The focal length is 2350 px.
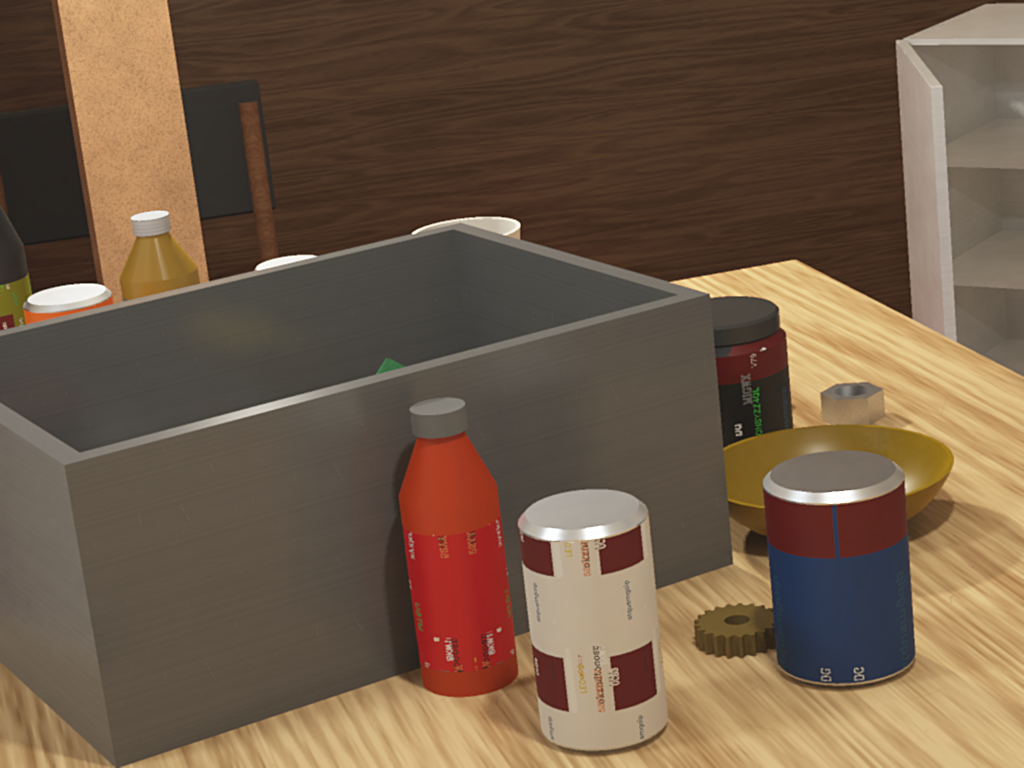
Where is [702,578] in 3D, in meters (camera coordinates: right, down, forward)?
(0.114, 0.116, 1.409)

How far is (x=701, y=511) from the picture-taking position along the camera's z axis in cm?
140.5

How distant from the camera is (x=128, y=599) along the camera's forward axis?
1.226m

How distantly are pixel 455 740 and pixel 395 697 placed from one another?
71 mm

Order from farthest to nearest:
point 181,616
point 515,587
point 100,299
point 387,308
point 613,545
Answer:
point 100,299 > point 387,308 > point 515,587 > point 181,616 > point 613,545

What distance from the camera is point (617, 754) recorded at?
3.916ft

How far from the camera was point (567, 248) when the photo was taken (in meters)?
4.720

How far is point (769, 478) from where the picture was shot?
123.9cm

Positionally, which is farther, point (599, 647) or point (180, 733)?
point (180, 733)

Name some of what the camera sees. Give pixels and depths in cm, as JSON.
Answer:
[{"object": "gear", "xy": [735, 630], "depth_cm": 129.6}, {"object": "nut", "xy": [852, 403], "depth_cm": 164.4}]

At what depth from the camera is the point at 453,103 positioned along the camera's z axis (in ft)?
15.090

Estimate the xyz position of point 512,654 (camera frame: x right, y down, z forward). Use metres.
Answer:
(0.000, 0.149, 1.292)

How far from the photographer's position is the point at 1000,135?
3.330 m

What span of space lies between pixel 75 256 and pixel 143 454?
3.406 metres

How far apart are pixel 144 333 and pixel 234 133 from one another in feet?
6.462

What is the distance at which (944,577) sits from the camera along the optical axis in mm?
1370

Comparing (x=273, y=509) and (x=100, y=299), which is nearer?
(x=273, y=509)

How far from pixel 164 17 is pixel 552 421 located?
150.2 centimetres
